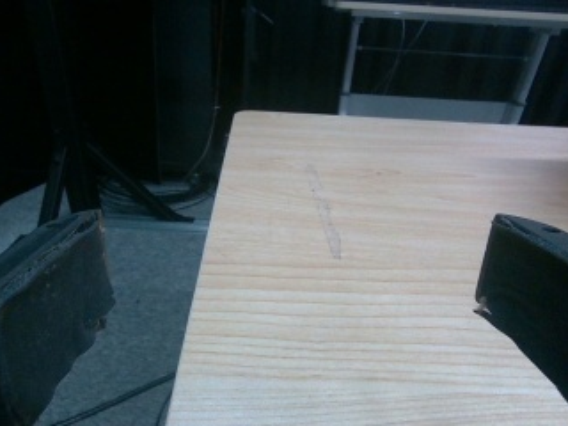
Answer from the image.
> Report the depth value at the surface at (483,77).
From where the picture was taken, the surface at (483,77) is about 144.6 cm away.
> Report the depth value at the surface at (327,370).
From where the picture was taken, the surface at (327,370) is about 16.2 cm away.
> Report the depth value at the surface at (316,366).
From where the picture was taken, the surface at (316,366) is about 16.3 cm away.
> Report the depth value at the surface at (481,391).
From where the picture was taken, the surface at (481,391) is about 16.0 cm away.
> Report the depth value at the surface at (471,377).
From where the picture was taken, the surface at (471,377) is about 16.6 cm away.
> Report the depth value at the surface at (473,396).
From where the picture was taken, the surface at (473,396) is about 15.8 cm away.
